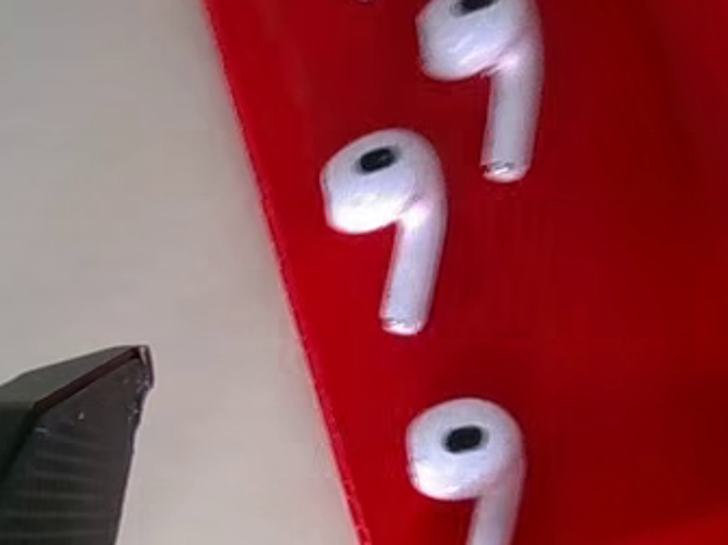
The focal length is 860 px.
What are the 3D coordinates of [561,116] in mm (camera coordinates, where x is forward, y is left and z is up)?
(177, -41, 32)

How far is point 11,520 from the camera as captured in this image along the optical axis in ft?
0.222

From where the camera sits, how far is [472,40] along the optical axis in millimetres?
163

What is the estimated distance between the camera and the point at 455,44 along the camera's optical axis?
6.48 inches

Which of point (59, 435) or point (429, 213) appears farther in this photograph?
point (429, 213)

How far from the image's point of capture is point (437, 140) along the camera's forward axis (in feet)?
0.581

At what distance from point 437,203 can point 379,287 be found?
0.067ft

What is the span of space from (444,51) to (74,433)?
0.365ft

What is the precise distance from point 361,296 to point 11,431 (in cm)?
10.3

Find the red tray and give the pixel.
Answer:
(659, 218)

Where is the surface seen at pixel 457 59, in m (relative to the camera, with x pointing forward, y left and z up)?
(0.166, -0.018, 0.041)

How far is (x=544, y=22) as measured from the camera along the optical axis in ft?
0.585

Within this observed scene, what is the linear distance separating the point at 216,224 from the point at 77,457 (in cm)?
9.7

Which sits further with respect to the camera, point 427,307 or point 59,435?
point 427,307

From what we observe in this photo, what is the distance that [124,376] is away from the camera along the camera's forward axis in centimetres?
9.6

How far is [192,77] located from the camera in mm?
179

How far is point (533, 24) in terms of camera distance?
0.558 ft
